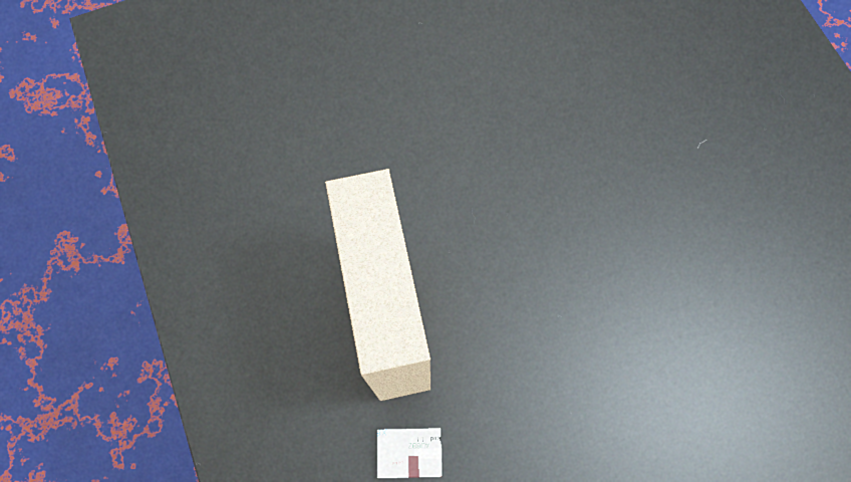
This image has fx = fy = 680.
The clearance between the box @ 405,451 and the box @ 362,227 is 2.5 centimetres.
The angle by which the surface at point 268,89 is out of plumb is 90°.
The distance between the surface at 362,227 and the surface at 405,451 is 22.6 centimetres.
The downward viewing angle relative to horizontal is 71°.
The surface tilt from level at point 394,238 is 0°.
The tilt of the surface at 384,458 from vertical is 90°.
